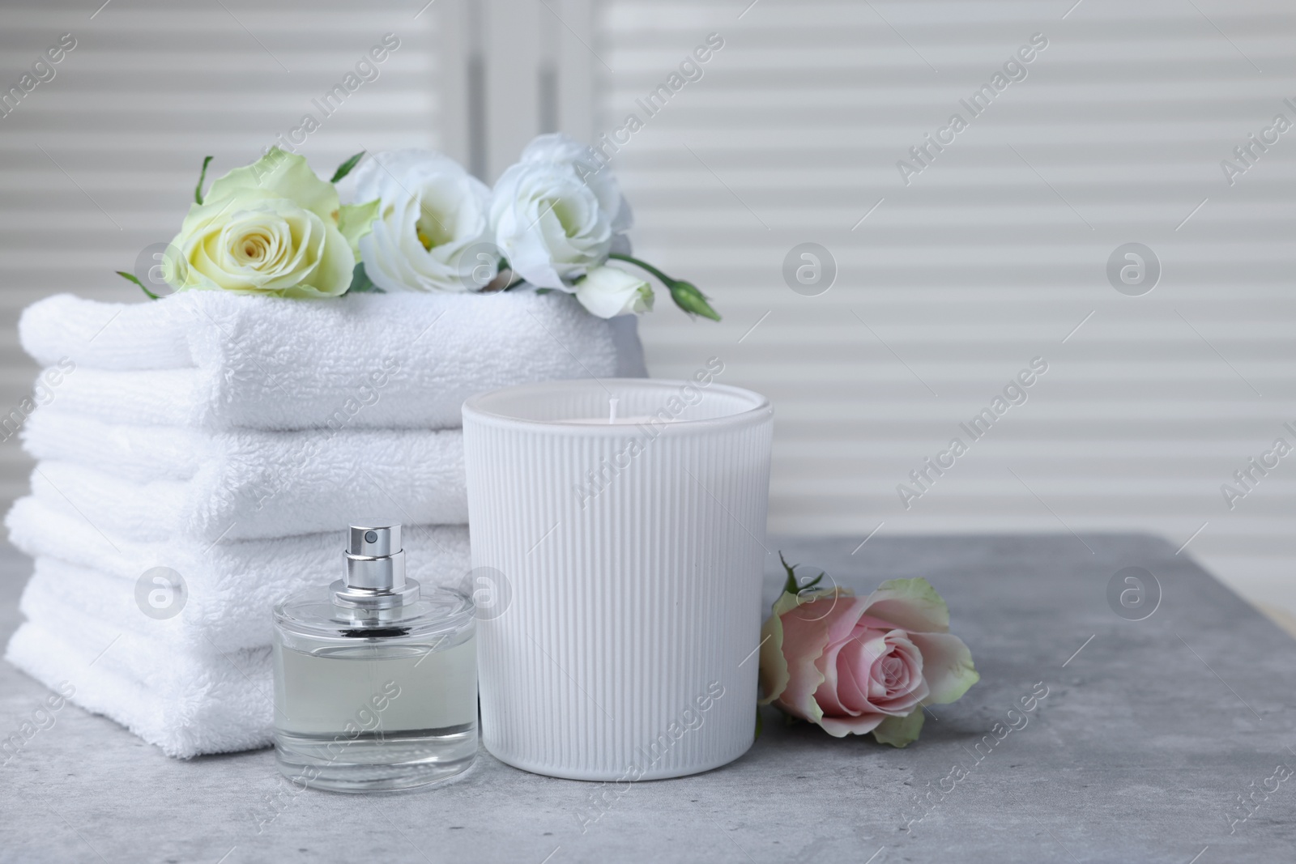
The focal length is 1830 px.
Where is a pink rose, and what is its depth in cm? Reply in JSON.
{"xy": [862, 657], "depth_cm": 48.5}
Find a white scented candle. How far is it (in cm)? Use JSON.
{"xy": [620, 572], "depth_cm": 45.8}
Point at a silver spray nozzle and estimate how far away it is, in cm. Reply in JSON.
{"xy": [375, 569], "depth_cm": 46.2}
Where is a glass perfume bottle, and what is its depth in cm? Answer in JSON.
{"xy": [373, 676], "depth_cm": 45.7}
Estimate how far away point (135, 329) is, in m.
0.491
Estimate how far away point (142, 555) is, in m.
0.494
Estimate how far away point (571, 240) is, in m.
0.507
